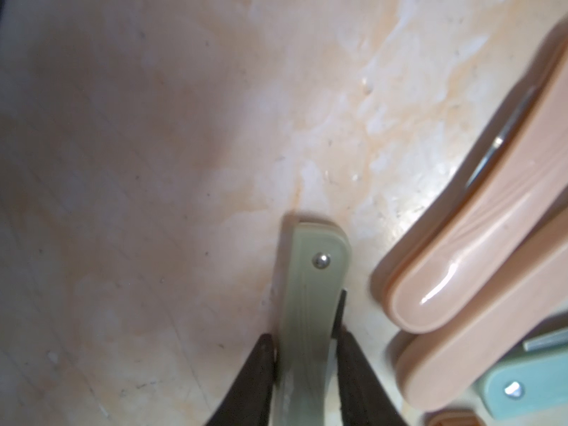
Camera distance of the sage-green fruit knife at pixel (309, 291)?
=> Its depth is about 0.079 m.
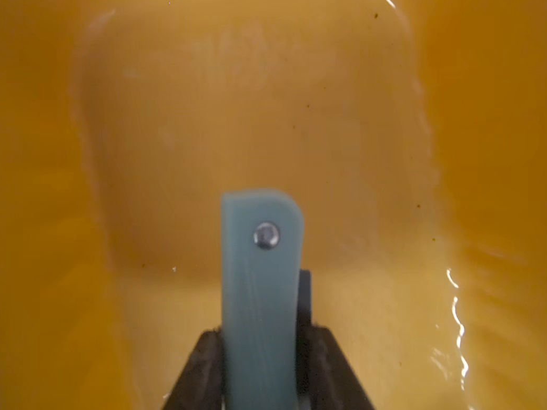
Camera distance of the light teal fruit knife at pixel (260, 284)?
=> Its depth is about 0.093 m.
